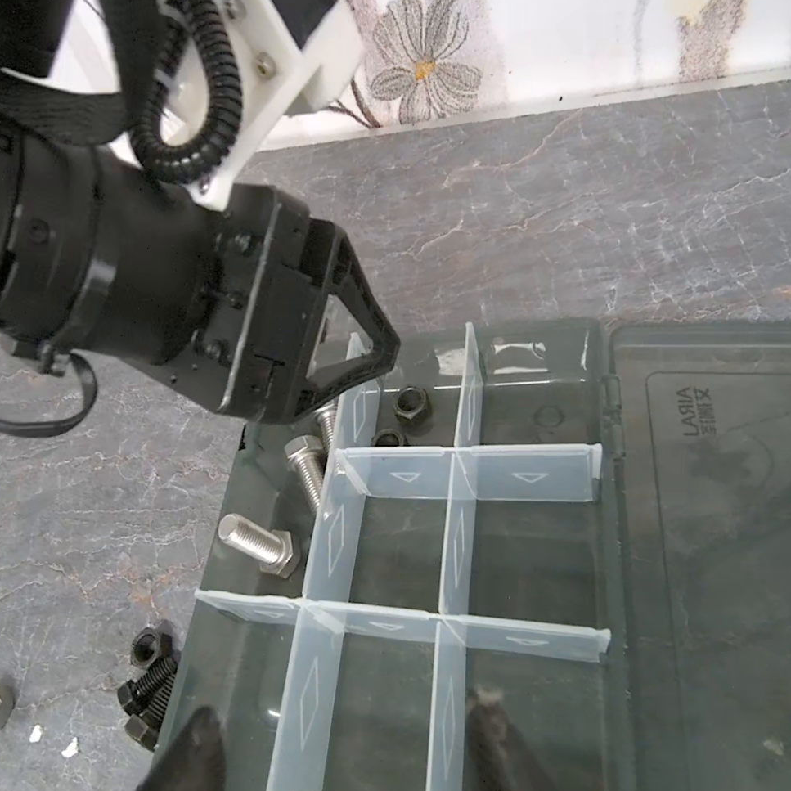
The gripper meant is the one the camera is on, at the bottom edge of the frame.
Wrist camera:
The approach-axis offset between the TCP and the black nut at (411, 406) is 252 millimeters.
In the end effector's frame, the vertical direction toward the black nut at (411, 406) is down.
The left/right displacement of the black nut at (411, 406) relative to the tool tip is 47 millimeters to the right.
